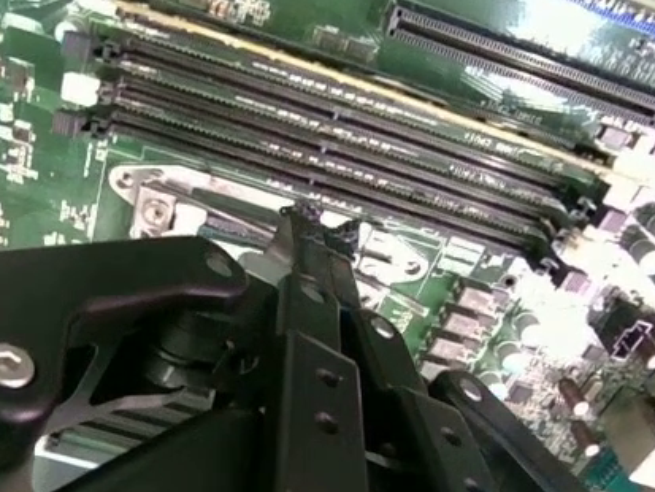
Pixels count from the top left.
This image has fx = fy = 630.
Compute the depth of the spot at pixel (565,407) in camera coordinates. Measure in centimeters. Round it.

around 23 centimeters

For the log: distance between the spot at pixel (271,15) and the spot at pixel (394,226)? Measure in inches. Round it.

around 3 inches

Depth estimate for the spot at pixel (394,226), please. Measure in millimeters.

around 199 millimeters

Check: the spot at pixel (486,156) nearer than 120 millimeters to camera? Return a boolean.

false

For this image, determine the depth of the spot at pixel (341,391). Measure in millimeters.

around 89 millimeters

